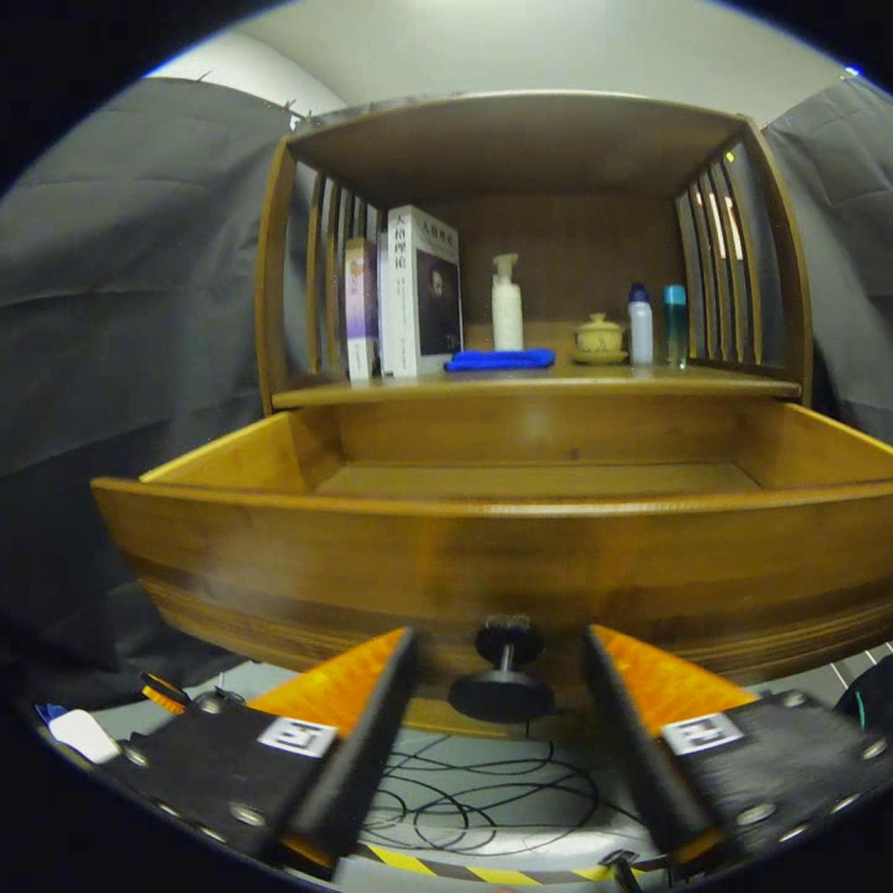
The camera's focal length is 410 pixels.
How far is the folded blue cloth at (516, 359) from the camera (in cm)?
56.5
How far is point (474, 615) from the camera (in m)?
0.149
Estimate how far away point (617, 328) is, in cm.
52.4
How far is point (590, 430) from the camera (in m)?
0.446
